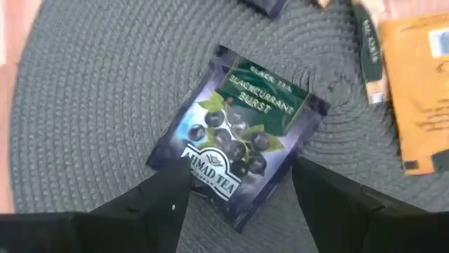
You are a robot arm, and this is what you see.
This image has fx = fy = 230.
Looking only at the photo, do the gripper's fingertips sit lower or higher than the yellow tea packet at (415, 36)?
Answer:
In the photo, the gripper's fingertips appear lower than the yellow tea packet at (415, 36).
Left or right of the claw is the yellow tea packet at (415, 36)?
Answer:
The answer is right.
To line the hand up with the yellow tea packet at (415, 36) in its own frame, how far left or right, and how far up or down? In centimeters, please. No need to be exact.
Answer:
It's 8 cm right and 6 cm up in the gripper's frame.
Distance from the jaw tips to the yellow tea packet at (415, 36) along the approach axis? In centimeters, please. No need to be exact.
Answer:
It's 2 cm.
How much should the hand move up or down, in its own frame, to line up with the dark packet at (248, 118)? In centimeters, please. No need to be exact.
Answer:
The up/down offset of the dark packet at (248, 118) from the tool axis, in the tool frame, is 2 cm up.
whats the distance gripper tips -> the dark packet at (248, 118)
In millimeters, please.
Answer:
It's 23 mm.
